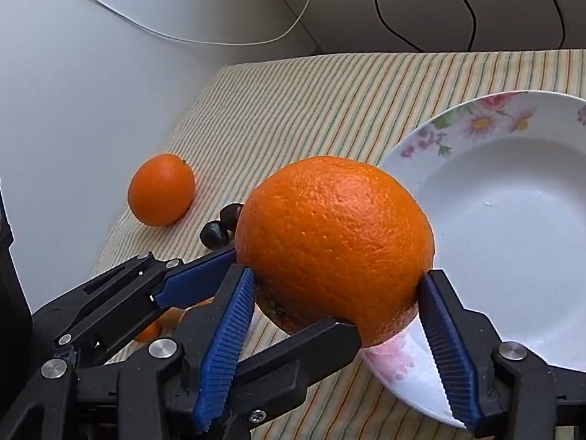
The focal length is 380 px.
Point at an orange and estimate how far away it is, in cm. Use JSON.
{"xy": [331, 236], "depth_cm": 10.7}
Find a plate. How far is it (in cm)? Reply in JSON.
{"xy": [554, 211], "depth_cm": 18.1}
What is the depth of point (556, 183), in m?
0.184
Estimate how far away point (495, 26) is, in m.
0.421
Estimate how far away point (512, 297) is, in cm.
17.3
